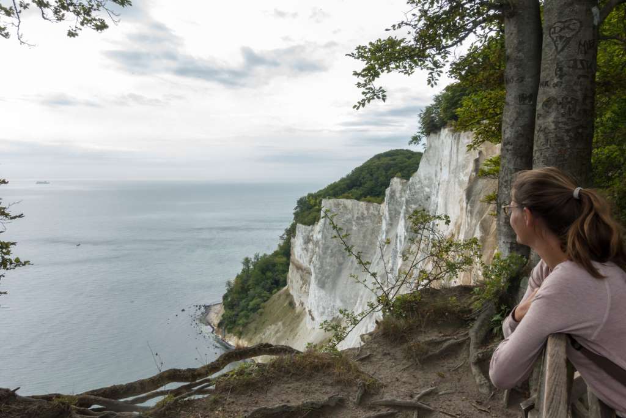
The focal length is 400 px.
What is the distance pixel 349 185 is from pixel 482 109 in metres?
36.9

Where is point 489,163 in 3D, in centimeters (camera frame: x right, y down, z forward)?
(383, -99, 865)

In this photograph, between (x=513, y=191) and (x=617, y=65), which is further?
(x=617, y=65)

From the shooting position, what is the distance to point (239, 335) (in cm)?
4447

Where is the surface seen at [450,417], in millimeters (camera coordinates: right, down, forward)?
(1436, 2182, 4188)

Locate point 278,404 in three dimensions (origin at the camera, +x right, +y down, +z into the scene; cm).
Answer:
(-36, 206, 421)

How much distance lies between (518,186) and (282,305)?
45.1 metres

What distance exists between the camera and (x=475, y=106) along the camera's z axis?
260 inches

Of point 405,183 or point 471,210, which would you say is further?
point 405,183

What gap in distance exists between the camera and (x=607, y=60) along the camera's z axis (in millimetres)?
5898

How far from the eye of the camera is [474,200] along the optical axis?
15617mm

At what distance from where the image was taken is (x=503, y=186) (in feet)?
16.8

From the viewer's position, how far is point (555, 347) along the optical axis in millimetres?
1445

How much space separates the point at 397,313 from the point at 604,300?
5.04 m

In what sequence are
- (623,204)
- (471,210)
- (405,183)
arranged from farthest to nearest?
1. (405,183)
2. (471,210)
3. (623,204)

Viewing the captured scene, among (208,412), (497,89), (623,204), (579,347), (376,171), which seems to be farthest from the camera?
(376,171)

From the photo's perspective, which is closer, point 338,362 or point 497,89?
point 338,362

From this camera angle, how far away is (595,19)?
3.91 m

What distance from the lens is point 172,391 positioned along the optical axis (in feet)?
14.8

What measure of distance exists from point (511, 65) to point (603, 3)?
2.24 m

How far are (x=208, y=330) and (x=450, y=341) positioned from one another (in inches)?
1950

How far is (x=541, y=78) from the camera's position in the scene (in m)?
4.13

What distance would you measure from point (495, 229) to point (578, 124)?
381 inches
